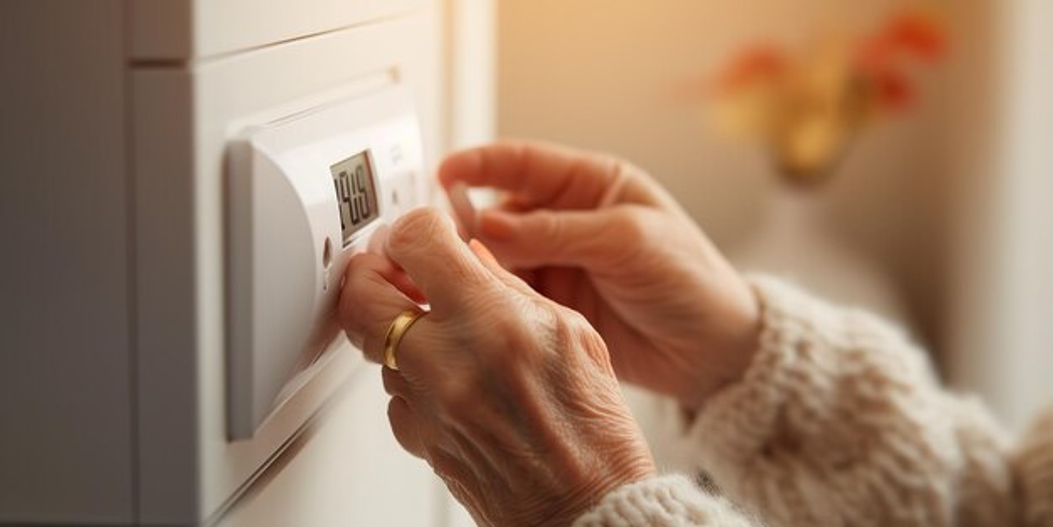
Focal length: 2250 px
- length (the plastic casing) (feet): 0.4
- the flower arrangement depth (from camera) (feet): 7.5
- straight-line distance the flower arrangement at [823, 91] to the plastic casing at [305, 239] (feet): 5.0
